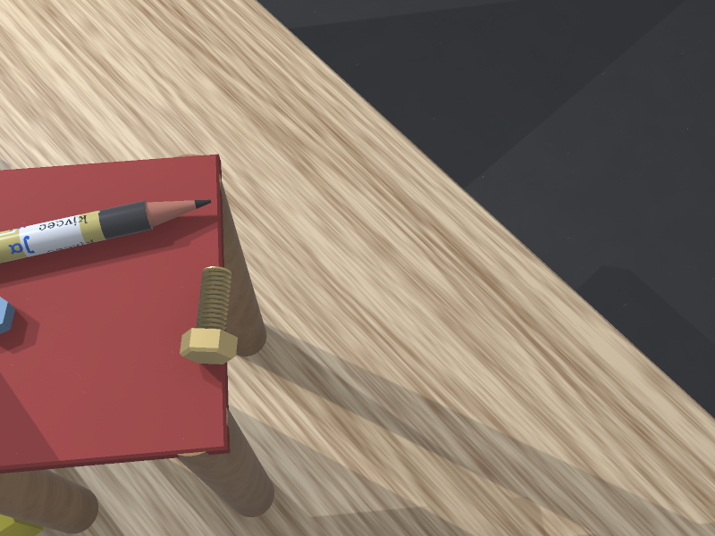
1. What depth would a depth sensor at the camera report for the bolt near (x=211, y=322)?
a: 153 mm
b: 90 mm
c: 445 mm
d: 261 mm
d: 261 mm
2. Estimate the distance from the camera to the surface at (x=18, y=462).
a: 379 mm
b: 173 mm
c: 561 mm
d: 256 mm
d: 256 mm
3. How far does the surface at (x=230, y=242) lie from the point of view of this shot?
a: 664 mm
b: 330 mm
b: 330 mm
